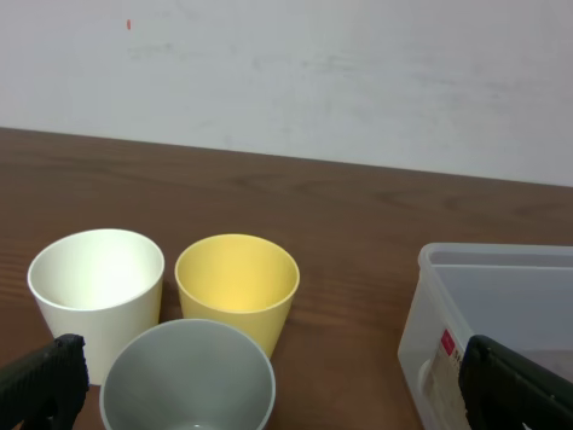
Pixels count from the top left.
- Image-frame direction for moving the container @ (554, 300) into line with the gripper: left or right?
= left
- To get to the container @ (554, 300) in this view, which way must the yellow cup @ (235, 271) slide, left or right?
= right
